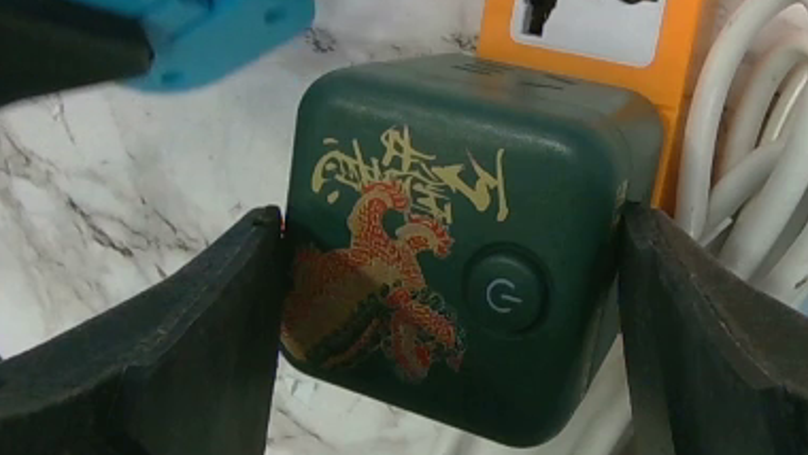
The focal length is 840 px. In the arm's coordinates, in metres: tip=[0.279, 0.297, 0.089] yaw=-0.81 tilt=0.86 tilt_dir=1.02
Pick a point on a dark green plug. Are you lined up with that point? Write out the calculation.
Dark green plug: pixel (462, 186)
Going straight down, the gripper lands at: (471, 228)
Error right in the image ≈ 0.004 m
Error up in the image ≈ 0.010 m
Image right, in the arm's axes = (cos(yaw), sin(yaw)) = (cos(-0.81), sin(-0.81)) = (0.689, -0.724)
Image up, in the arm's axes = (-sin(yaw), cos(yaw)) = (0.724, 0.689)
Move = error right × image right + error up × image up = 0.004 × (0.689, -0.724) + 0.010 × (0.724, 0.689) = (0.010, 0.004) m
Goal = tip + move = (0.279, 0.297) + (0.010, 0.004) = (0.289, 0.301) m
Distance to move = √(0.010² + 0.004²) = 0.011 m
Lined up (within 0.02 m)? 0.011 < 0.02, so yes
